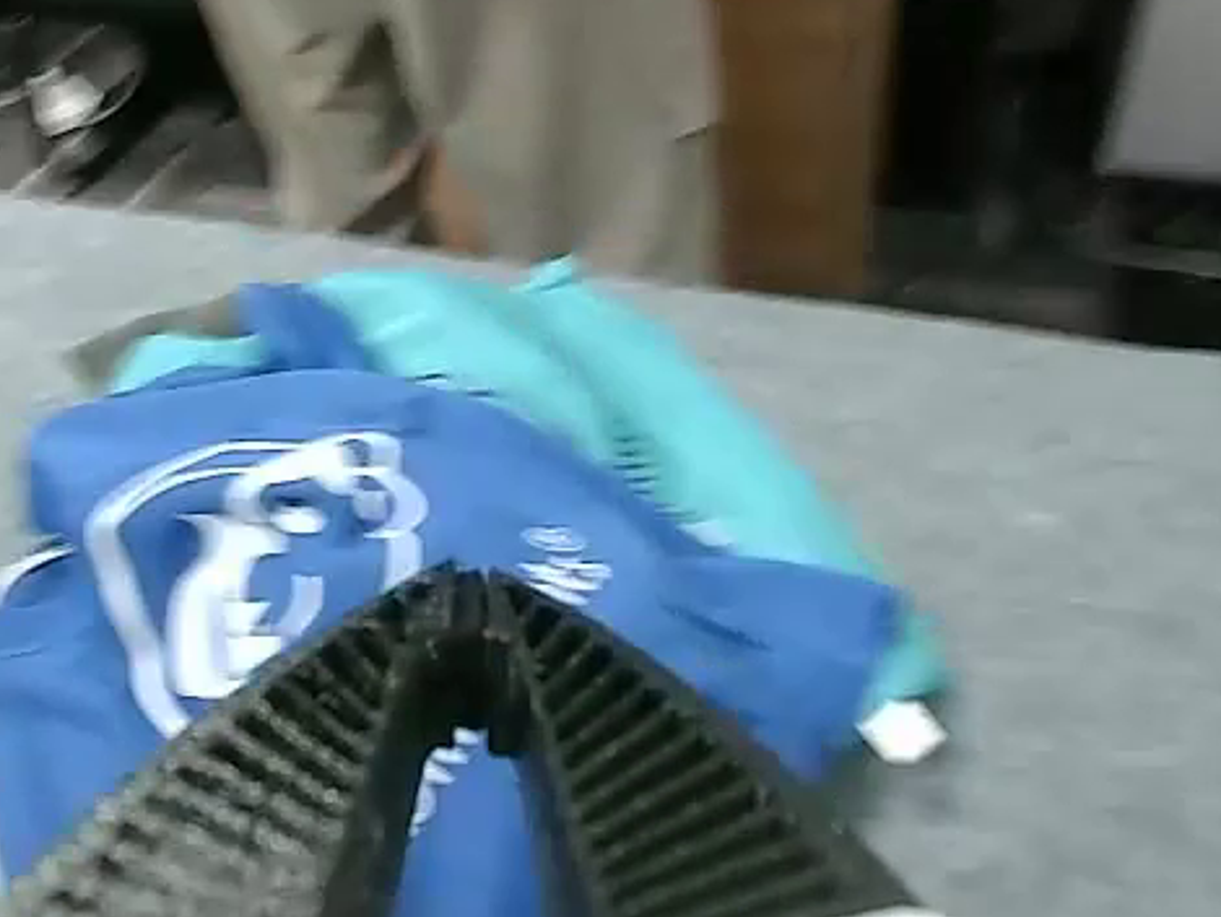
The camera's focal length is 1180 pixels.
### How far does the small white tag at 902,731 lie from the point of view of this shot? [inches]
The small white tag at 902,731 sits about 14.0 in away.

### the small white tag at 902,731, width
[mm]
20 mm

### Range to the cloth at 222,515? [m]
The camera is 0.380 m from the cloth at 222,515.

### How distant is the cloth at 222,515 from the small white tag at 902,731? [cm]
Straight line: 22.2 cm.

